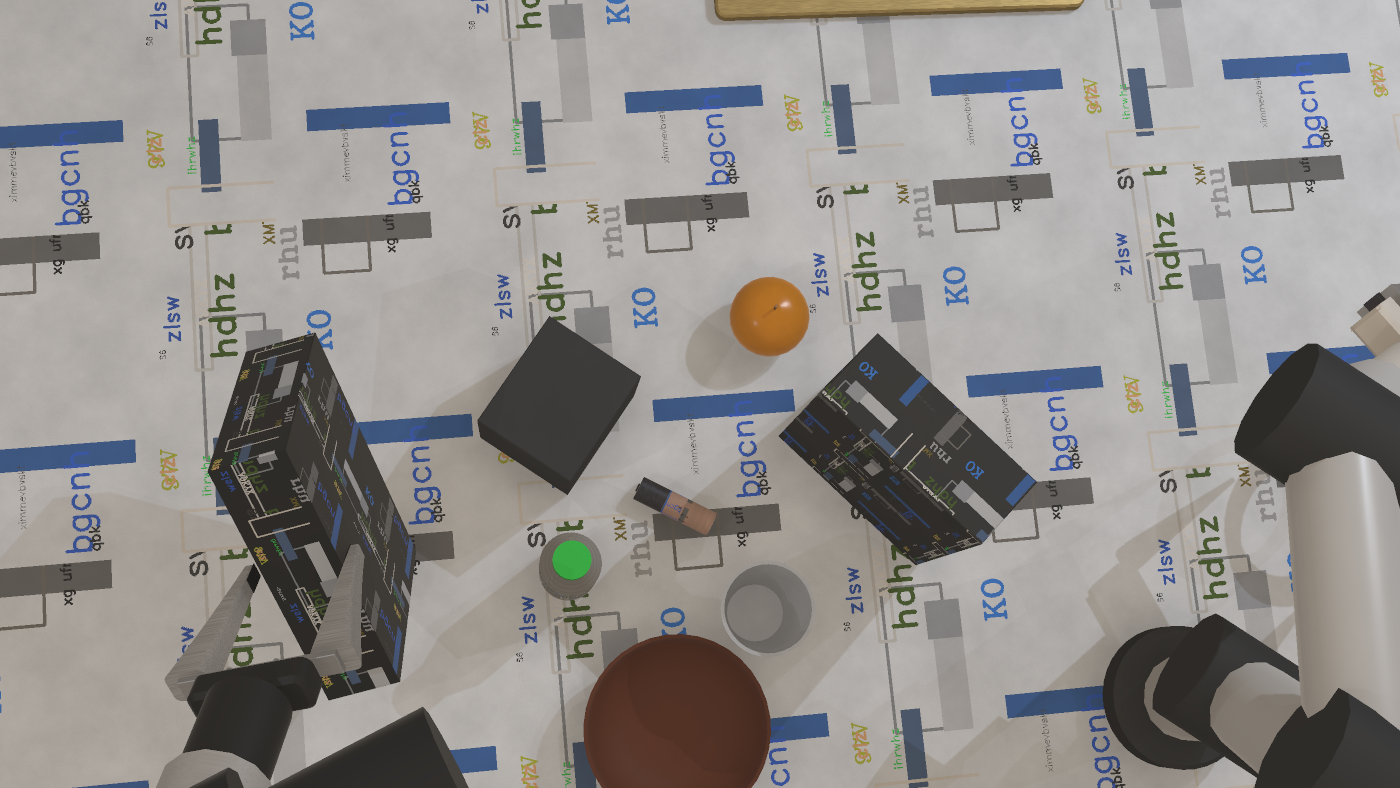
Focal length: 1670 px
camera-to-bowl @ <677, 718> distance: 1.4 m
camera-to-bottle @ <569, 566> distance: 1.3 m
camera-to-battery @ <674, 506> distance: 1.4 m
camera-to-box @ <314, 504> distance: 1.2 m
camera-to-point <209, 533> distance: 1.4 m
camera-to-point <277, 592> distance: 1.2 m
